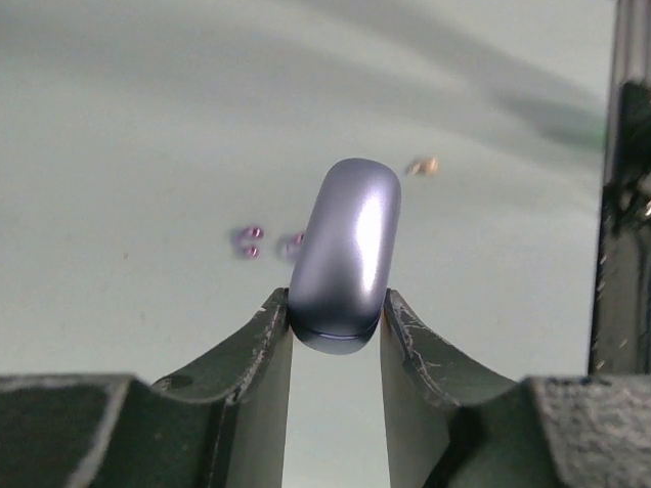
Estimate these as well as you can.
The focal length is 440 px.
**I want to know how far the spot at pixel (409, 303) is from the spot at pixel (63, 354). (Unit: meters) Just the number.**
0.303

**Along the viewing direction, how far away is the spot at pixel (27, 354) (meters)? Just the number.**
0.365

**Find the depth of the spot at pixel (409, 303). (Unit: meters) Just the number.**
0.422

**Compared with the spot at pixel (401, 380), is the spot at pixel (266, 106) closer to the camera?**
nope

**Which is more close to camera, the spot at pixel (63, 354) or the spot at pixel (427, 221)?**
spot at pixel (63, 354)

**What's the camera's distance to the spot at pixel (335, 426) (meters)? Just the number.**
0.377

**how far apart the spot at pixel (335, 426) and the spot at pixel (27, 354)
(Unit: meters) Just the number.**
0.259

